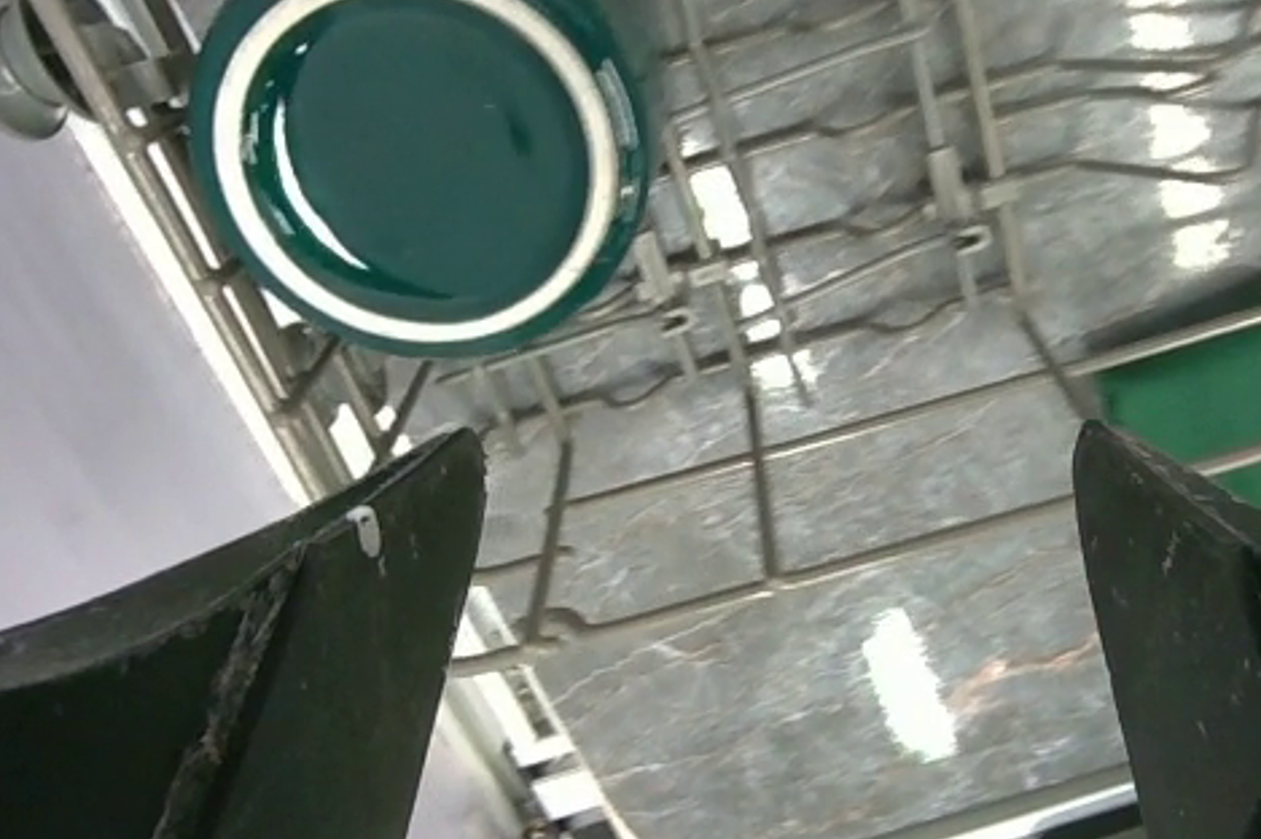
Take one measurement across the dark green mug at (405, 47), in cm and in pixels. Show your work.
True size ≈ 7.6 cm
Edges: (218, 14), (658, 92)
Apparent size = √((658 − 218)² + (92 − 14)²) = 447 px
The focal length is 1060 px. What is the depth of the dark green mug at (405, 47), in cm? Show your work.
Distance = focal length × true size / apparent size = 1060 × 7.6 / 447 = 18.0 cm
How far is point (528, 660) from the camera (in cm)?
23.8
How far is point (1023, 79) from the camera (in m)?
0.29
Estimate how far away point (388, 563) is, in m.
0.11
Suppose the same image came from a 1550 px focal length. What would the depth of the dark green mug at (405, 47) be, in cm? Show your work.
Distance = focal length × true size / apparent size = 1550 × 7.6 / 447 = 26.4 cm
